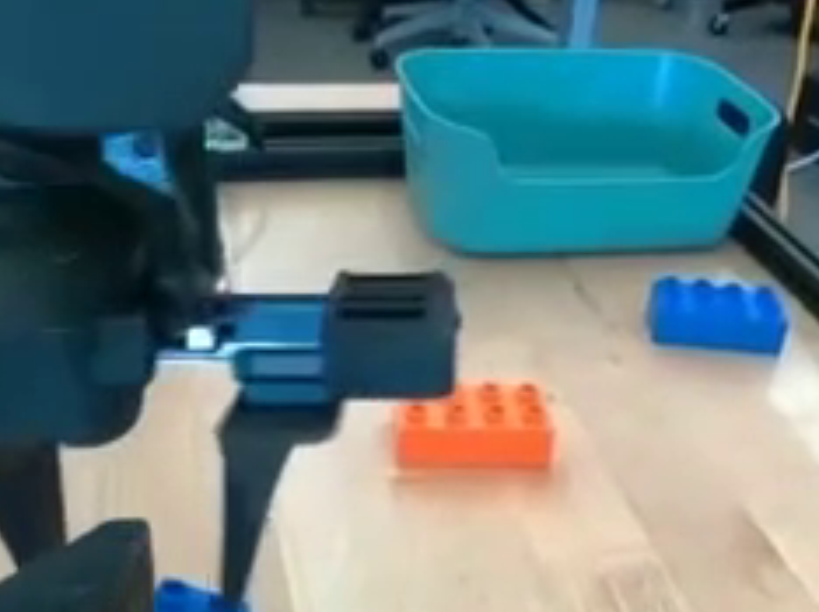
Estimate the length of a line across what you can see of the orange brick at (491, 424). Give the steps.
Real size: about 6.1 cm
Edge pixels: (397, 424), (551, 424)
Apparent size = 551 - 397 = 154 px
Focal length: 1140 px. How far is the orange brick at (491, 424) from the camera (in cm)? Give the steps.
Depth = focal length * real size / apparent size = 1140 * 6.1 / 154 = 45.2 cm
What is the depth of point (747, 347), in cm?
54.3
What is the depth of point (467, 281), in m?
0.591
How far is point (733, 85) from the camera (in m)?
0.665
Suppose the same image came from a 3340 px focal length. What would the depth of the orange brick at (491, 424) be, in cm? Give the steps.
Depth = focal length * real size / apparent size = 3340 * 6.1 / 154 = 132.3 cm
